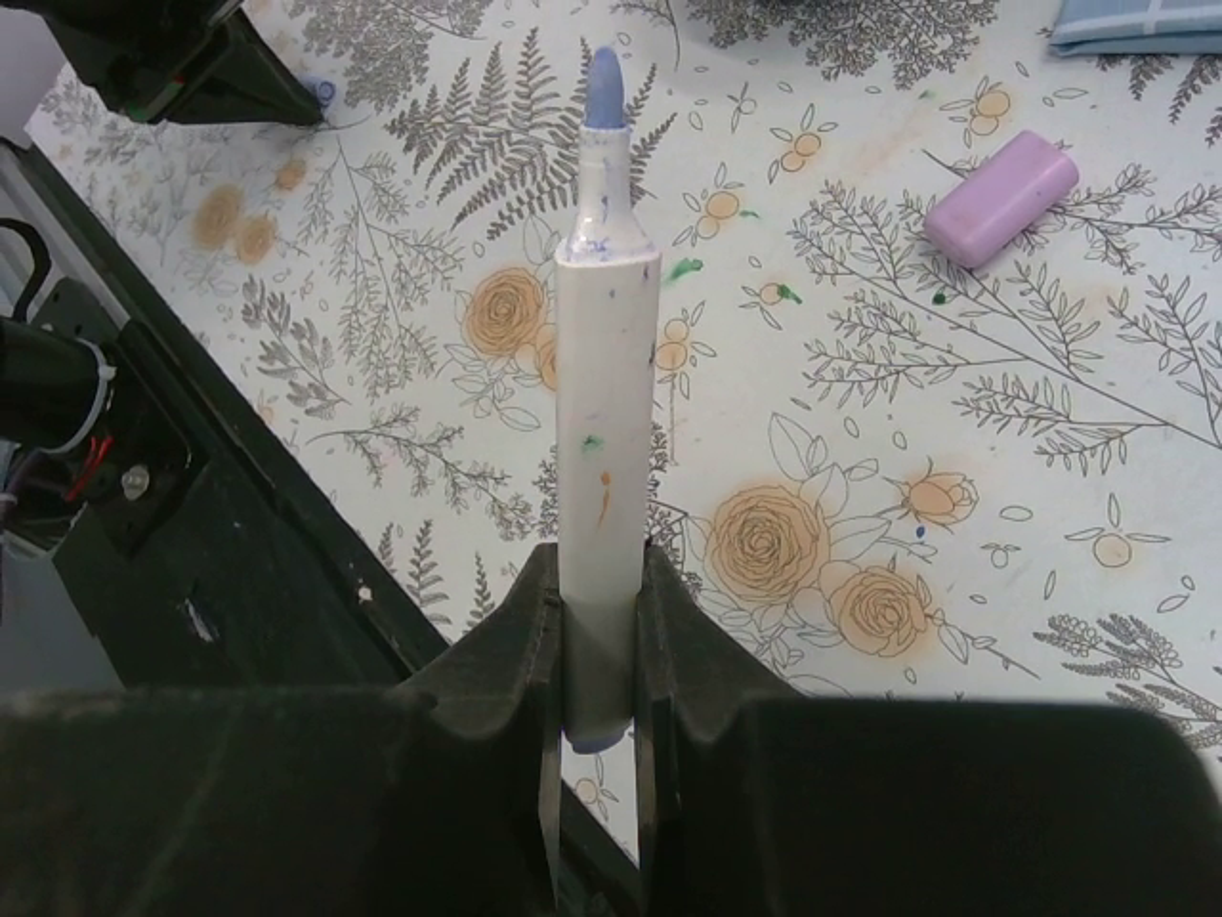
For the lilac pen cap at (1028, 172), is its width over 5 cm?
No
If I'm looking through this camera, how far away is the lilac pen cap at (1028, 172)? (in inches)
8.6 in
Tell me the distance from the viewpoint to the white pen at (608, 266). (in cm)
9.0 cm
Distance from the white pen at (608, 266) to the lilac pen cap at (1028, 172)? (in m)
0.189 m
